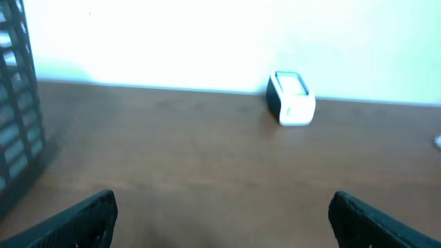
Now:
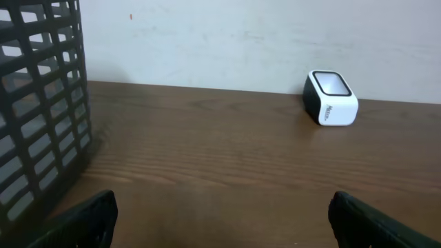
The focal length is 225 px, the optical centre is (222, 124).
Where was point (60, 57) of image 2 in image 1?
[1, 60]
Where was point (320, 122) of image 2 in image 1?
[281, 122]
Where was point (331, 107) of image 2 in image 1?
[290, 108]
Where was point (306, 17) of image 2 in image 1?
[267, 20]
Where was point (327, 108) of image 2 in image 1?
[287, 108]
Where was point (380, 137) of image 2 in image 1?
[334, 134]
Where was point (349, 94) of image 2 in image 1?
[307, 93]
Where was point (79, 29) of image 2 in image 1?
[25, 30]
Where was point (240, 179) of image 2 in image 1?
[203, 179]
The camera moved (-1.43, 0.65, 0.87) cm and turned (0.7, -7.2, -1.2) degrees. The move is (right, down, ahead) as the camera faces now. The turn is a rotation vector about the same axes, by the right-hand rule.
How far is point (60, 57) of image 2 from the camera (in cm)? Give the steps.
Match in image 1: (1, 60)
Lens distortion: small
Corrected for the turn = (1, 60) rotated by (-0.7, 7.2, 1.2) degrees = (52, 66)
Disparity in y = 66 - 57 = 9 px, too small to triangulate
Estimated depth ~ 23.4 cm
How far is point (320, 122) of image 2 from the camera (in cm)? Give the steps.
Match in image 1: (281, 122)
Lens distortion: small
Corrected for the turn = (281, 122) rotated by (-0.7, 7.2, 1.2) degrees = (312, 126)
Disparity in x = 312 - 320 = -8 px, too small to triangulate
Estimated depth ~ 47.8 cm
